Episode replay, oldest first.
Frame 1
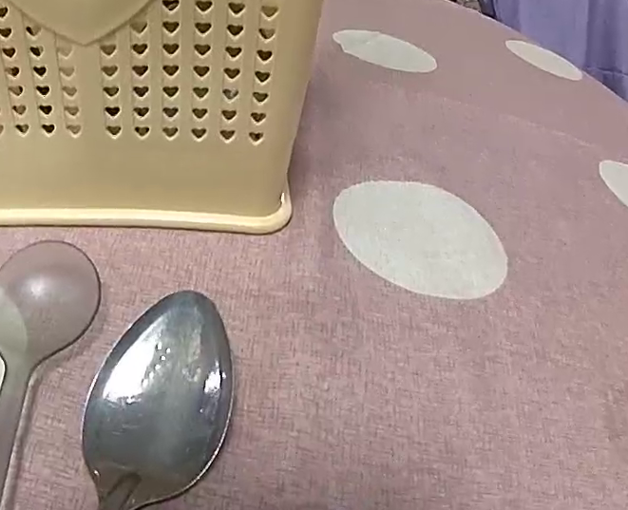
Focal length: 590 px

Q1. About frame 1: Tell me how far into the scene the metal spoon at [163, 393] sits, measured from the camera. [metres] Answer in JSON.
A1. {"value_m": 0.128}

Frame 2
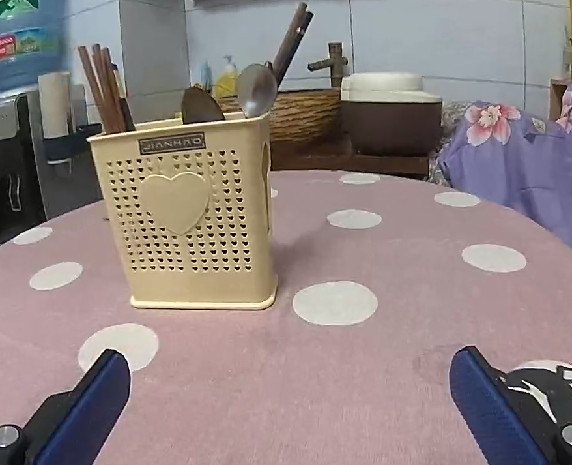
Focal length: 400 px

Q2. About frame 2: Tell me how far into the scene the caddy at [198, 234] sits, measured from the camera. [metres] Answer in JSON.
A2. {"value_m": 0.313}

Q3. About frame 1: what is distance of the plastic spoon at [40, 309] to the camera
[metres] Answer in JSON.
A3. {"value_m": 0.148}

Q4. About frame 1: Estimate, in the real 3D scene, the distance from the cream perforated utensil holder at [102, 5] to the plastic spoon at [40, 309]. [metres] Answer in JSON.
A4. {"value_m": 0.088}

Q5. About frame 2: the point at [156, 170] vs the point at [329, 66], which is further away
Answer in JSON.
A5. {"value": "point at [329, 66]"}

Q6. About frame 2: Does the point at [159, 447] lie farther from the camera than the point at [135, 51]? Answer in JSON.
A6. {"value": false}

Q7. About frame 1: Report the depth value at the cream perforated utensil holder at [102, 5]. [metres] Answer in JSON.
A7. {"value_m": 0.145}

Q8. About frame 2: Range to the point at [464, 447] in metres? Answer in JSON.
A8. {"value_m": 0.179}

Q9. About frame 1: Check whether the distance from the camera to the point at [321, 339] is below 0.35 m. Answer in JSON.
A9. {"value": true}

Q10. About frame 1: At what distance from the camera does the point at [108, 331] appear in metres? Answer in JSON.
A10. {"value_m": 0.162}

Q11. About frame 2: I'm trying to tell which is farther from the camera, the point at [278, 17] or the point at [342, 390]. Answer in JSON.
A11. {"value": "point at [278, 17]"}

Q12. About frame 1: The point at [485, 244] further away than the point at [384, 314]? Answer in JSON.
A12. {"value": true}

